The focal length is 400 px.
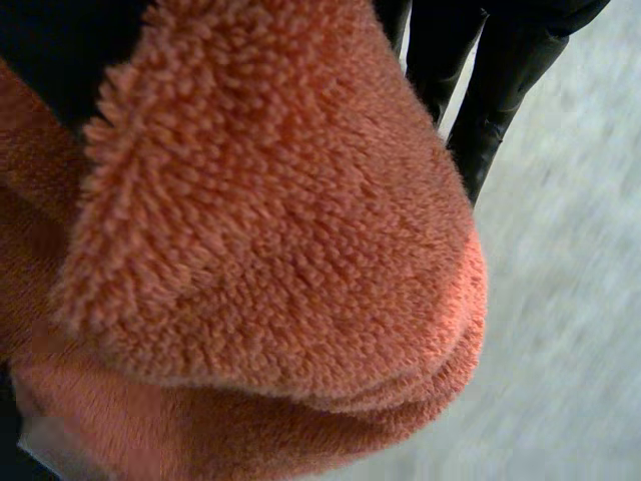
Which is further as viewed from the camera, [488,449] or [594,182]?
[594,182]

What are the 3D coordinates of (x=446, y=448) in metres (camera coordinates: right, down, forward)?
(0.143, 0.234, 0.435)

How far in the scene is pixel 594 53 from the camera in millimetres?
615

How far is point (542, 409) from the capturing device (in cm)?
45.1

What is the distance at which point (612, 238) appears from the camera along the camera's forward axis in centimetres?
51.9

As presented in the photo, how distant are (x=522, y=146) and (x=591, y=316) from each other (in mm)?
243

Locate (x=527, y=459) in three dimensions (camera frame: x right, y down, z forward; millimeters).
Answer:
(234, 247, 434)

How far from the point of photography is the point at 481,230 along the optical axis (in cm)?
51.5

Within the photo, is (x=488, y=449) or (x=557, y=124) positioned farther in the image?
(x=557, y=124)

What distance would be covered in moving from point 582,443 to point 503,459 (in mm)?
95

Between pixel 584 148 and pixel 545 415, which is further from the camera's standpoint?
pixel 584 148

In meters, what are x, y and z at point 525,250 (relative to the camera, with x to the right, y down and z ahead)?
(0.270, 0.017, 0.509)

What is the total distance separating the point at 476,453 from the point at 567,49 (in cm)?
60.8

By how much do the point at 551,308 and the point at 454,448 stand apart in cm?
20.9

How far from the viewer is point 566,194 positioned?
1.763 ft

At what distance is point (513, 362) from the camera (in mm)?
466

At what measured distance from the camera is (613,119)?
0.578m

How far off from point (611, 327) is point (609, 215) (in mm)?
151

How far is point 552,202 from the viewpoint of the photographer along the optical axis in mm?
532

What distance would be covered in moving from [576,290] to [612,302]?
0.046 meters

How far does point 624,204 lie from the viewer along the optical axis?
1.757 ft
